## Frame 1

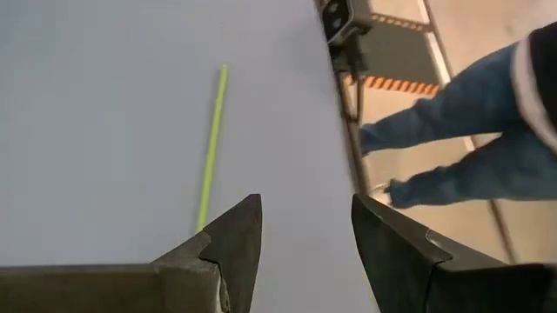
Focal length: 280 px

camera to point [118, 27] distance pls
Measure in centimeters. 22.5 cm
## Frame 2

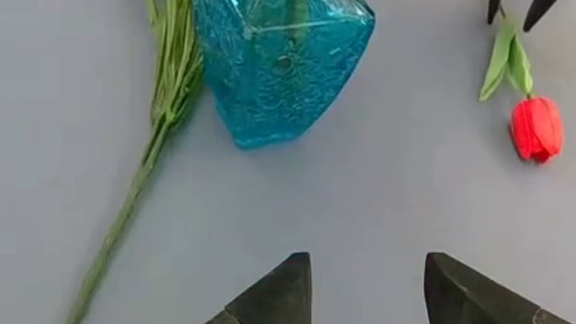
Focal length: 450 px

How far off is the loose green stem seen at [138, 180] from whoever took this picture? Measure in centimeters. 23.2 cm
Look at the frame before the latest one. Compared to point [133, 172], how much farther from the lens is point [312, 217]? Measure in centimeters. 4.1 cm
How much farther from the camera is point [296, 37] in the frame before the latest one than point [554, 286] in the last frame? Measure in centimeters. 4.6 cm
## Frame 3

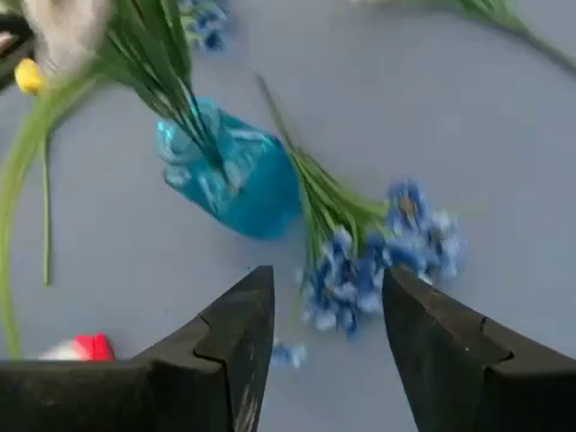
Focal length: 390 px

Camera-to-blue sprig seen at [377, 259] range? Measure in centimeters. 25.3 cm
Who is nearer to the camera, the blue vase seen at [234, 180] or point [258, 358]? point [258, 358]
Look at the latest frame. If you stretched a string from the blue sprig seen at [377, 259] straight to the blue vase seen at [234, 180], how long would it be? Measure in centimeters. 10.7 cm
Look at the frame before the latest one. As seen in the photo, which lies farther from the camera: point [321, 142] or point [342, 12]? point [321, 142]
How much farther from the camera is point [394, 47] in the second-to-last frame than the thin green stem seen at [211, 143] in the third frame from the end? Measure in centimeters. 12.9 cm
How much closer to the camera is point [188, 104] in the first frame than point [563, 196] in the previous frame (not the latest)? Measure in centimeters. 6.3 cm
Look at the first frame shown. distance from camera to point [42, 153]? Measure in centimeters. 18.1 cm
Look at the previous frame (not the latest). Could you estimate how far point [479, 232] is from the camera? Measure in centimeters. 25.9 cm
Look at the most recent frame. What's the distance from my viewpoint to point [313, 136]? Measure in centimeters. 35.6 cm
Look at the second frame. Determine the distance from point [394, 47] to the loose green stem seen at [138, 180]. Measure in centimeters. 22.3 cm
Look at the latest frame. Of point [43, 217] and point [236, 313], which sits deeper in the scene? point [43, 217]
